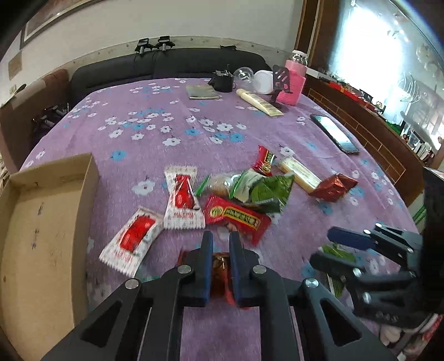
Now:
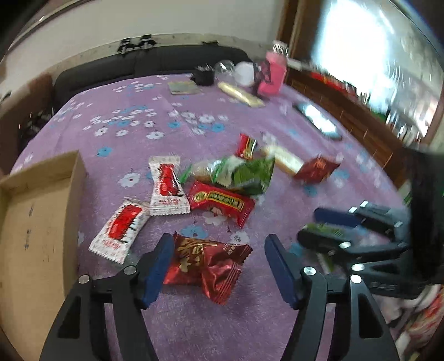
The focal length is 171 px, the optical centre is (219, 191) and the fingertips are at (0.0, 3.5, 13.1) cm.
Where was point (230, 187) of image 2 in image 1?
[247, 203]
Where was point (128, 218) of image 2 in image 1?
[141, 229]
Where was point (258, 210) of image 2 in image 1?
[274, 228]
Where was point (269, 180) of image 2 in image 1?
[286, 198]
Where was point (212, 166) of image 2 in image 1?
[230, 180]
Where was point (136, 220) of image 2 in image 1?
[149, 232]
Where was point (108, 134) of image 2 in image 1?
[123, 136]
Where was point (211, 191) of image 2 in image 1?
[228, 206]
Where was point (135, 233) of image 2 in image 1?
[147, 245]
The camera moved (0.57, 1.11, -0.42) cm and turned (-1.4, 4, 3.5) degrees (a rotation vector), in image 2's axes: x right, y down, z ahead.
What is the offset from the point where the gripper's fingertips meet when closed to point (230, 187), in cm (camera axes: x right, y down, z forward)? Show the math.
In image 1: (247, 203)
Lens distortion: too large to triangulate
Depth by eye ≈ 17.6 cm
Right of the camera = (x − centre x) × depth ÷ focal length = (230 − 219) × 17.6 ÷ 171 = 1.1 cm
Down from the camera = (y − centre y) × depth ÷ focal length = (187 − 191) × 17.6 ÷ 171 = -0.4 cm
From the fingertips = (right, down, depth) − fingertips = (1.1, -0.4, 17.6) − (0.0, 3.5, 13.1) = (1.1, -3.9, 4.5) cm
Is that point where the fingertips would close? no
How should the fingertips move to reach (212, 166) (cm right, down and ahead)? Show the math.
In image 1: (230, 180)
Lens distortion: too large to triangulate
Depth by eye ≈ 18.2 cm
Right of the camera = (x − centre x) × depth ÷ focal length = (212 − 219) × 18.2 ÷ 171 = -0.7 cm
Down from the camera = (y − centre y) × depth ÷ focal length = (166 − 191) × 18.2 ÷ 171 = -2.7 cm
From the fingertips = (right, down, depth) − fingertips = (-0.7, -2.7, 18.2) − (0.0, 3.5, 13.1) = (-0.7, -6.2, 5.1) cm
Is that point where the fingertips would close? no
